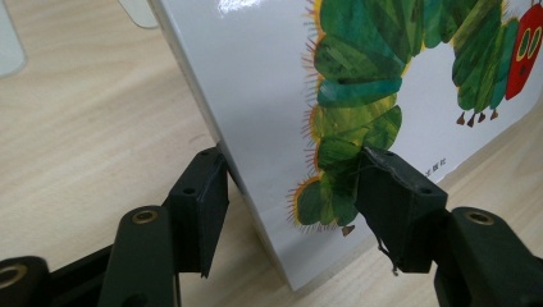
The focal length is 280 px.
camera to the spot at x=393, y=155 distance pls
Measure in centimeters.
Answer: 8.8 cm
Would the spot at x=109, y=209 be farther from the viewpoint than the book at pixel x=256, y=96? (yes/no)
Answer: yes
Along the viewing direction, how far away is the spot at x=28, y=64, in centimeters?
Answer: 14.8 cm
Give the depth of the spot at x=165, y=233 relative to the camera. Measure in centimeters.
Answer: 6.1 cm
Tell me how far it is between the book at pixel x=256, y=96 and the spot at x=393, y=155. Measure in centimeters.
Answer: 4.8 cm
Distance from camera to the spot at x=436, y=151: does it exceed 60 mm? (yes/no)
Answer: yes
